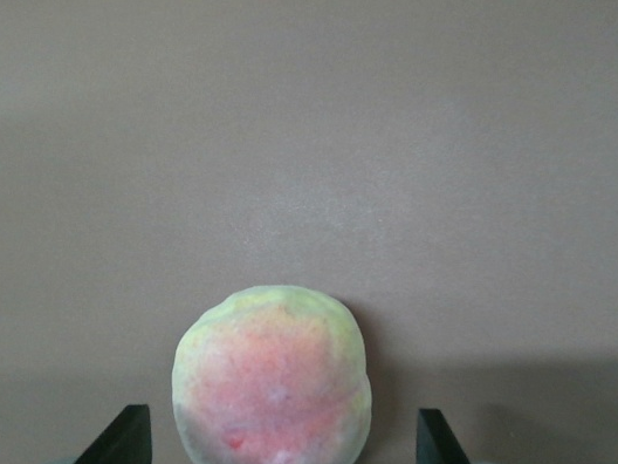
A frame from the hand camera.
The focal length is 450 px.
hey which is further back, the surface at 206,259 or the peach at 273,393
the surface at 206,259
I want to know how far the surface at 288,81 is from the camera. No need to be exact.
23 centimeters
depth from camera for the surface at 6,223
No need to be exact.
26 centimeters
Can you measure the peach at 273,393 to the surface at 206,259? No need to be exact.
10 centimeters
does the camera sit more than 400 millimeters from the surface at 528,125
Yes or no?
no
